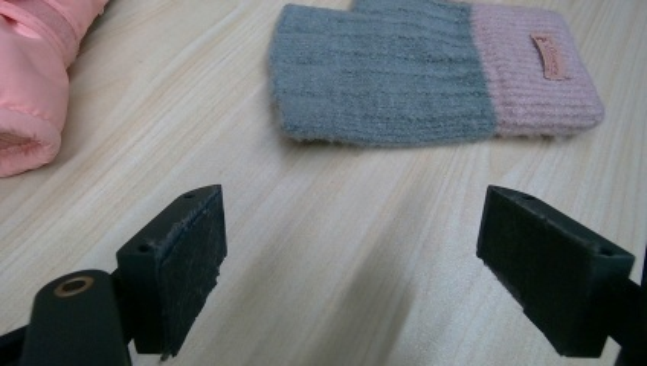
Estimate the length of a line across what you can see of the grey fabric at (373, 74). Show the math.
Real size ≈ 9.9 cm
Edge pixels: (272, 74), (482, 76)
Apparent size = sqrt((482 - 272)^2 + (76 - 74)^2) = 210 px
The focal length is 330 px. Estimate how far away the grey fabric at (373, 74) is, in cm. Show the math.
Distance from the camera = focal length * real size / apparent size = 330 * 9.9 / 210 = 15.6 cm
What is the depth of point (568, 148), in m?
0.161
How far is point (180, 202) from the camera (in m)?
0.080
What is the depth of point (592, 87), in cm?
15.7
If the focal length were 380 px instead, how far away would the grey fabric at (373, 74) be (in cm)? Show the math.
Distance from the camera = focal length * real size / apparent size = 380 * 9.9 / 210 = 17.9 cm
